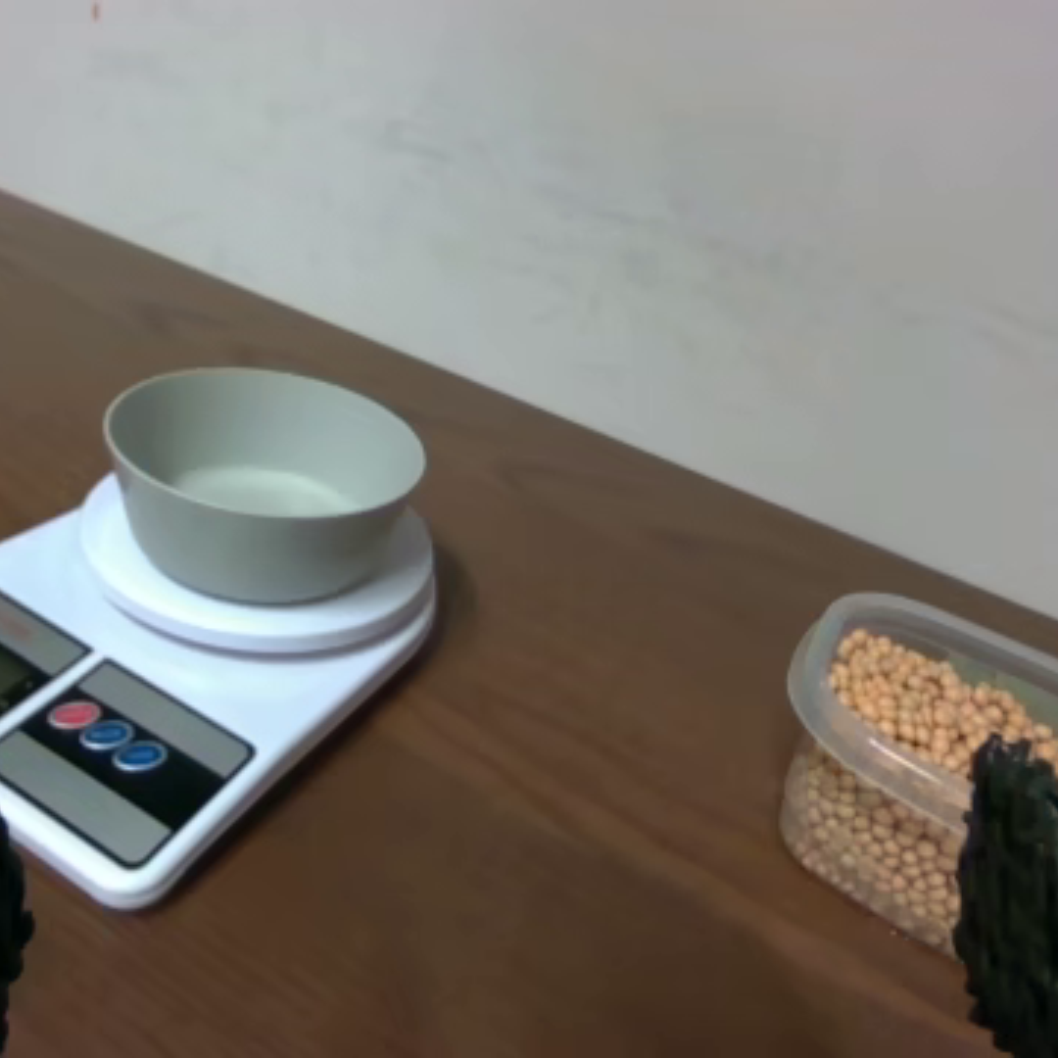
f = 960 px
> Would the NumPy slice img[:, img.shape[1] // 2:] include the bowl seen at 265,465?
no
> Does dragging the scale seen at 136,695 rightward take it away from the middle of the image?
no
